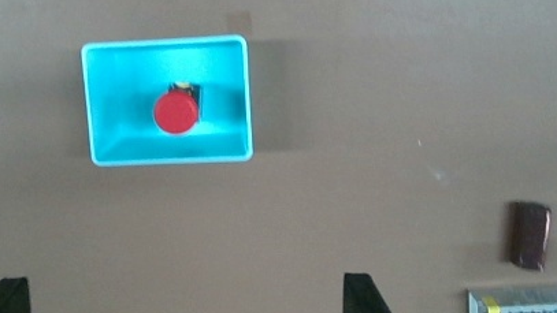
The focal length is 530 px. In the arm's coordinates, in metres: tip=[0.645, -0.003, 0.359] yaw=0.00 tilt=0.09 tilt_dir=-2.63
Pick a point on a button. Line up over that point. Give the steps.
Button: pixel (175, 111)
Spot straight below the gripper: (242, 101)
Error right in the picture ≈ -0.054 m
Error up in the picture ≈ 0.004 m
Picture right, in the arm's axes = (cos(yaw), sin(yaw)) = (cos(0.00), sin(0.00)) = (1.000, 0.000)
Picture up, in the arm's axes = (-sin(yaw), cos(yaw)) = (0.000, 1.000)
Move = error right × picture right + error up × picture up = -0.054 × (1.000, 0.000) + 0.004 × (0.000, 1.000) = (-0.054, 0.004) m
Target = tip + move = (0.645, -0.003) + (-0.054, 0.004) = (0.591, 0.001) m
Length of the move = √((-0.054)² + 0.004²) = 0.054 m
Already lined up (within 0.02 m)? 0.054 ≥ 0.02, so no
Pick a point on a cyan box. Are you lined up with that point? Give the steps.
Cyan box: pixel (129, 127)
Spot straight below the gripper: (242, 101)
Error right in the picture ≈ -0.116 m
Error up in the picture ≈ -0.026 m
Picture right, in the arm's axes = (cos(yaw), sin(yaw)) = (cos(0.00), sin(0.00)) = (1.000, 0.000)
Picture up, in the arm's axes = (-sin(yaw), cos(yaw)) = (0.000, 1.000)
Move = error right × picture right + error up × picture up = -0.116 × (1.000, 0.000) + (-0.026) × (0.000, 1.000) = (-0.116, -0.026) m
Target = tip + move = (0.645, -0.003) + (-0.116, -0.026) = (0.529, -0.029) m
Length of the move = √((-0.116)² + (-0.026)²) = 0.119 m
Lined up (within 0.02 m)? 0.119 ≥ 0.02, so no
